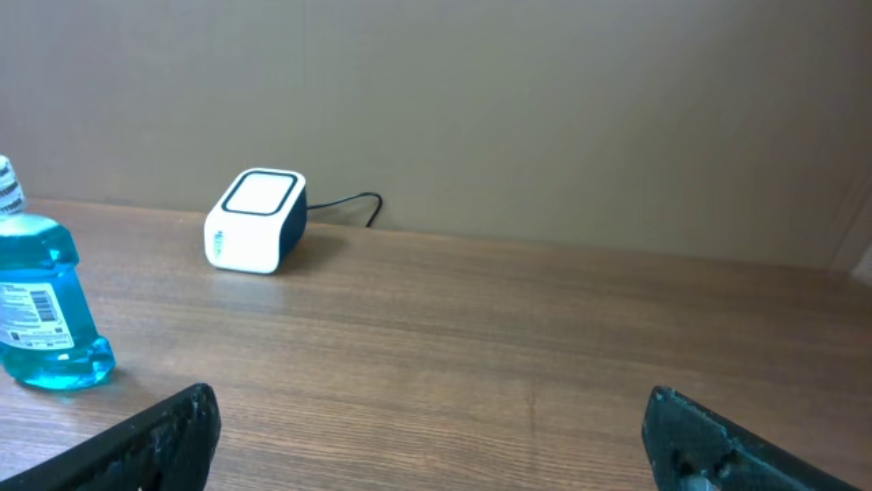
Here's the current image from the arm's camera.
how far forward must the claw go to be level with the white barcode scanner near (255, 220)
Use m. 0.387 m
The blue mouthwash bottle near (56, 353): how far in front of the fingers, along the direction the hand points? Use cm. 18.4 cm
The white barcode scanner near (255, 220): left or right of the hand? left
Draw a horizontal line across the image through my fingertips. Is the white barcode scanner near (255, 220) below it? no
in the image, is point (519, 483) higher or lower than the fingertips lower
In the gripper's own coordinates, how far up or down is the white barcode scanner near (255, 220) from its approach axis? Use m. down by 0.110 m
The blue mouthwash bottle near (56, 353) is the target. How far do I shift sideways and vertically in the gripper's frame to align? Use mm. left by 276 mm, then down by 135 mm
